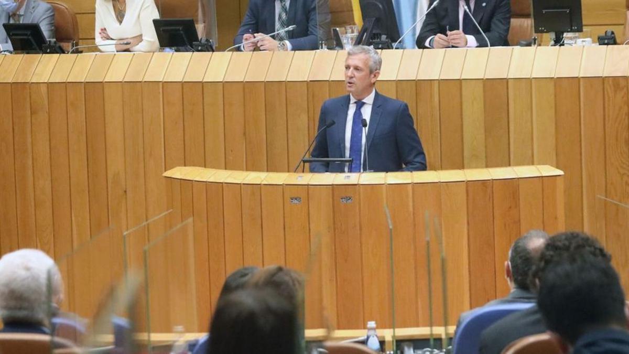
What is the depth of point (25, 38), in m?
14.69
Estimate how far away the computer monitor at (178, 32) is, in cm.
1455.5
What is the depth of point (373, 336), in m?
8.95
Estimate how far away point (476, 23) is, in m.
14.05
